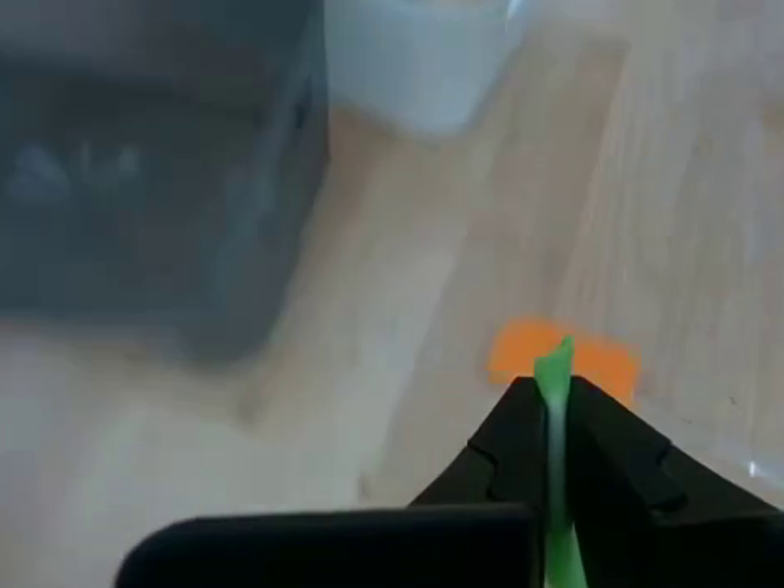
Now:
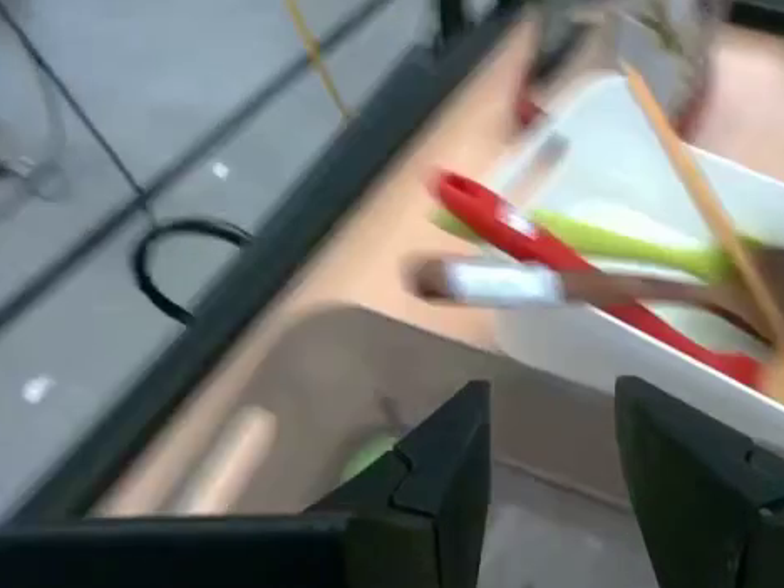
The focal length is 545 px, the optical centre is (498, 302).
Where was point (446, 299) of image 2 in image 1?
out of view
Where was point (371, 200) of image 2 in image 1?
out of view
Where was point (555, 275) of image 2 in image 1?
out of view
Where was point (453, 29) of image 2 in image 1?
out of view
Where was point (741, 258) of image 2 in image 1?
out of view
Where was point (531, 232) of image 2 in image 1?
out of view
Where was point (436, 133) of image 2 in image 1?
out of view
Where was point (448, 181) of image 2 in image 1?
out of view
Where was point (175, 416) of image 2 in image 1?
out of view
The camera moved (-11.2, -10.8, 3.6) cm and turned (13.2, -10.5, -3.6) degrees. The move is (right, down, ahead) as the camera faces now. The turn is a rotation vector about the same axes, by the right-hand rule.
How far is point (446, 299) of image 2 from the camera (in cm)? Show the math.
Match in image 1: out of view, so can't triangulate
Depth by eye: about 16.2 cm
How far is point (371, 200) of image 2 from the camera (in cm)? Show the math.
Match in image 1: out of view, so can't triangulate
Depth by eye: about 32.6 cm
